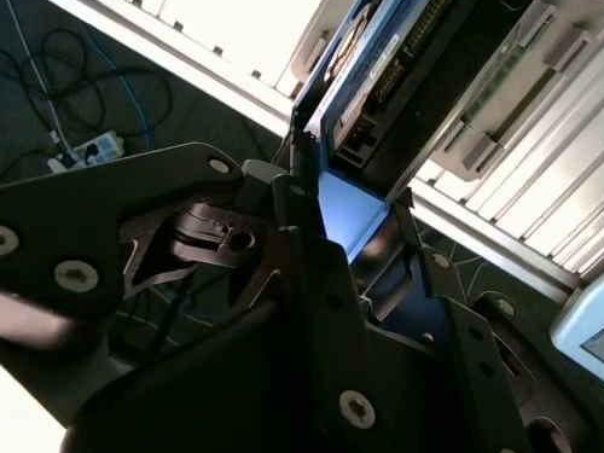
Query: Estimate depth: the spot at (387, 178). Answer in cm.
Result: About 13.2 cm
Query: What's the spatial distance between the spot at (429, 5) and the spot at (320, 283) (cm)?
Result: About 7.8 cm
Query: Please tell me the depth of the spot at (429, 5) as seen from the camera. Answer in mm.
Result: About 117 mm
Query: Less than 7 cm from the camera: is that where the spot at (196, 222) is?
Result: No
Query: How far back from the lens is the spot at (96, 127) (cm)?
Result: About 135.5 cm
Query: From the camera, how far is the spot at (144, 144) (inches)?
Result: About 54.0 in
